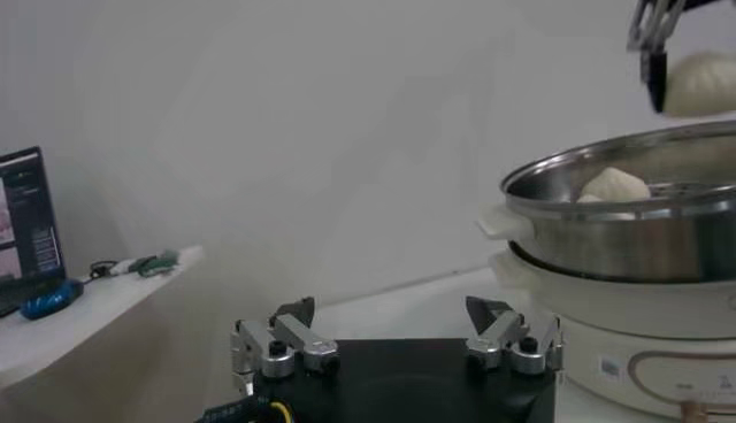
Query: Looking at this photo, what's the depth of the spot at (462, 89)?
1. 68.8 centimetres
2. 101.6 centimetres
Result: 1
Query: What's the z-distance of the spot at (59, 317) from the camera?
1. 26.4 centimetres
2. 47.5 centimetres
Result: 2
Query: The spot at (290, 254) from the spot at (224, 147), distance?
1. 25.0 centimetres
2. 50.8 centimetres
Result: 1
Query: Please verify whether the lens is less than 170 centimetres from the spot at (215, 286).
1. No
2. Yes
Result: 2
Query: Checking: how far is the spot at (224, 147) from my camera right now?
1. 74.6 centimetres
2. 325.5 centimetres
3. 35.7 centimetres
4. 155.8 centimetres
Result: 1
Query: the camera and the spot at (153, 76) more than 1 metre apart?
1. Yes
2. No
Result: 2
